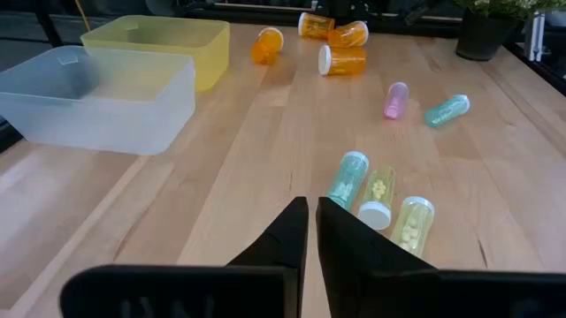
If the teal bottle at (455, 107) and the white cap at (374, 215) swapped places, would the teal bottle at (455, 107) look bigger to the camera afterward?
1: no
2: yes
2

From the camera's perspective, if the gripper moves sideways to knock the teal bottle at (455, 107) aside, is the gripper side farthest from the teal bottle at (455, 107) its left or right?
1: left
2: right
1

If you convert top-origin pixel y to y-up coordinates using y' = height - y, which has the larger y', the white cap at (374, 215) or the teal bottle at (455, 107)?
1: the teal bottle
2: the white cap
1

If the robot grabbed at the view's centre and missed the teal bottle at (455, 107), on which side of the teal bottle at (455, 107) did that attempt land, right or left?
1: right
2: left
2

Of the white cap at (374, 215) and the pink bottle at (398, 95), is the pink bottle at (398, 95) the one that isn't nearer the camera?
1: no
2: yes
2

